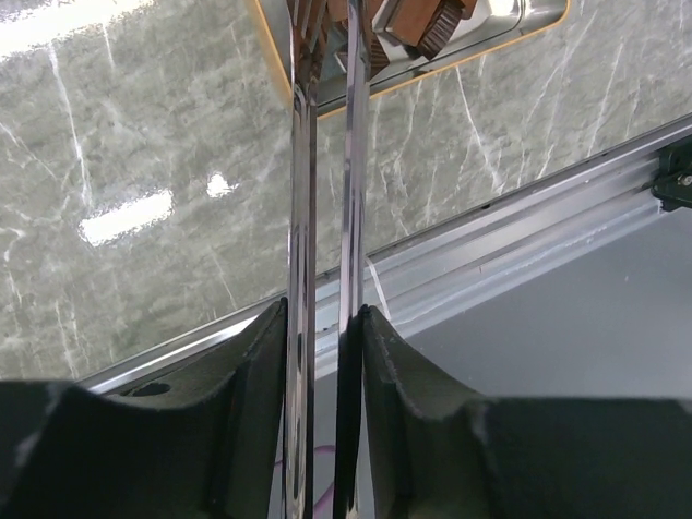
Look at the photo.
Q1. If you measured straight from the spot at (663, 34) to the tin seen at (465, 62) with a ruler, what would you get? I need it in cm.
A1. The distance is about 18.6 cm.

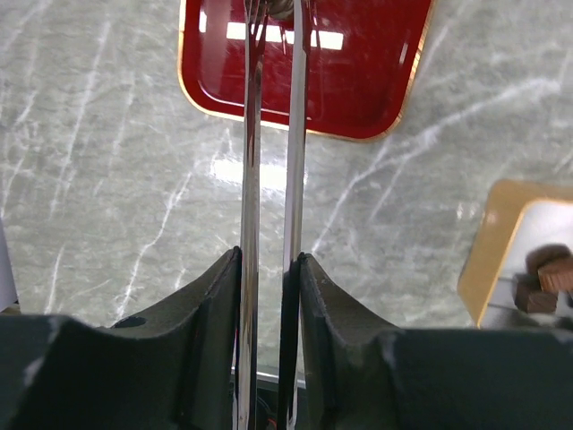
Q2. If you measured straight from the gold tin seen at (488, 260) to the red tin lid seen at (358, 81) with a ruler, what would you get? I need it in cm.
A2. The distance is about 16.8 cm.

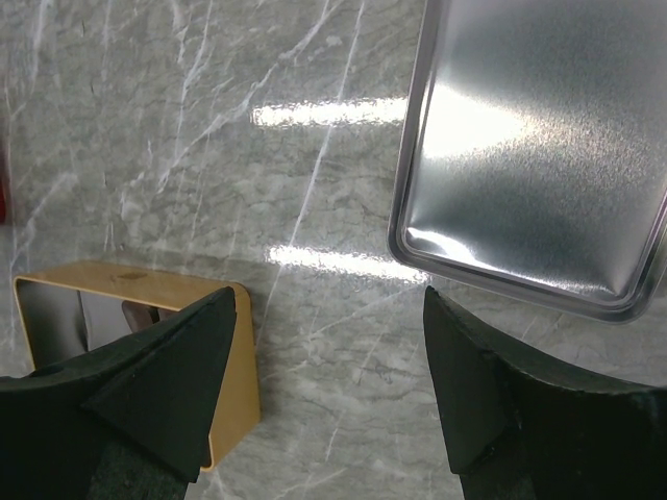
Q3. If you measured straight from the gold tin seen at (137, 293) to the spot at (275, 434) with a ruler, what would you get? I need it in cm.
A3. The distance is about 14.2 cm.

